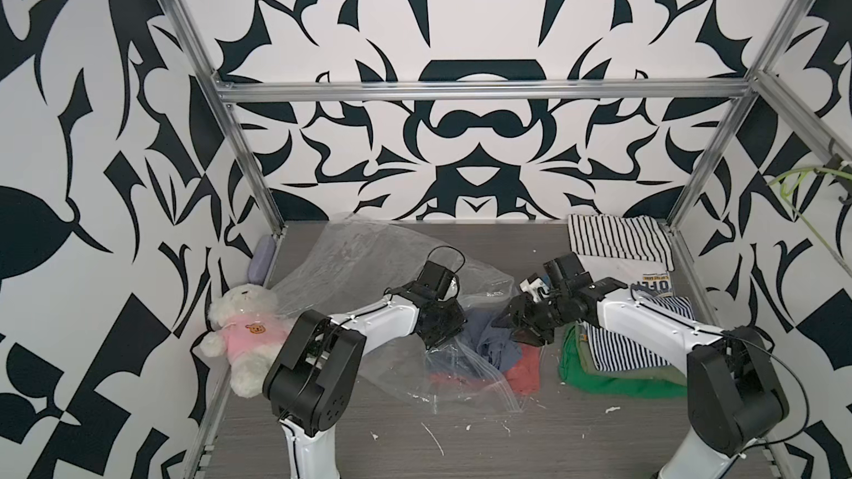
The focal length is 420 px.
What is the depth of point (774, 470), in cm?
82.9
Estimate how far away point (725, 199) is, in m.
1.052
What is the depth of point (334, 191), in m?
1.176
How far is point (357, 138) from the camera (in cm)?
105.6
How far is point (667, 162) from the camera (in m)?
1.128
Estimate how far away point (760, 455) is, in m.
0.835
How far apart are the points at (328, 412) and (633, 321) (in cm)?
42.5
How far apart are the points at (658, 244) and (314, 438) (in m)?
1.013
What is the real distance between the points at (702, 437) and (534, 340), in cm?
34.3
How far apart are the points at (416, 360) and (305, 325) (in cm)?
42.9
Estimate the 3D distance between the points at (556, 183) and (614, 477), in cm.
73.4
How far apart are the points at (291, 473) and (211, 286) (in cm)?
53.2
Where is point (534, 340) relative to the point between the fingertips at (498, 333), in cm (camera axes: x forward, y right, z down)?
-5.7, 6.3, 0.6
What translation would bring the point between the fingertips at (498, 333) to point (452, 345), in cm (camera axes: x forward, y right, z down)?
2.6, -9.7, 3.0
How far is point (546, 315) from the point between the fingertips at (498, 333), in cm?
13.2
